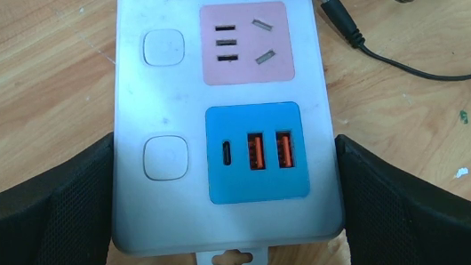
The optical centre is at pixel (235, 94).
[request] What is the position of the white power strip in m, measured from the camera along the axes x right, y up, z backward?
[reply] -0.003, -0.030, -0.128
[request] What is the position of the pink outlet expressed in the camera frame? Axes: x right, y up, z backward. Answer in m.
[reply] 0.005, 0.014, -0.143
